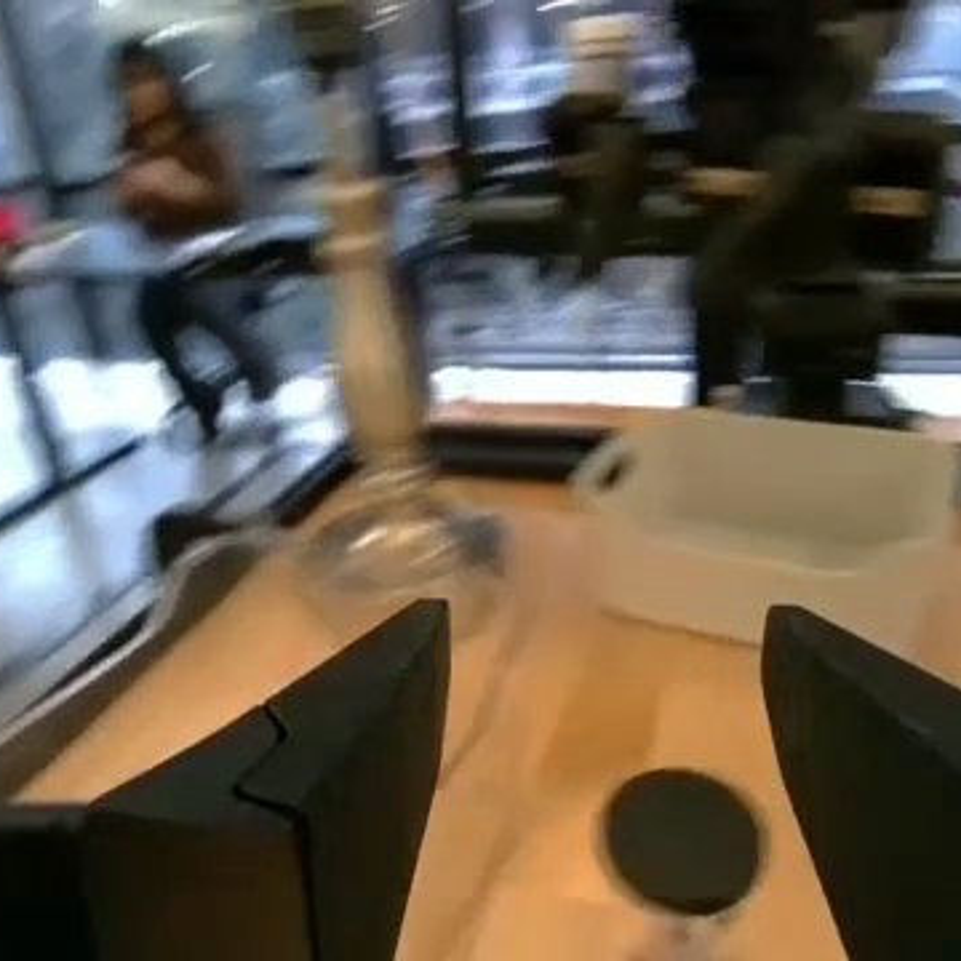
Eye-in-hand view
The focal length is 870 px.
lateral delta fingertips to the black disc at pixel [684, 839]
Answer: 34 millimetres to the right
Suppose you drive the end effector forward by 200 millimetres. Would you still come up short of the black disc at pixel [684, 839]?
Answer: no
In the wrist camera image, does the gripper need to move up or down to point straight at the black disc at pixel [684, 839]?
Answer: down
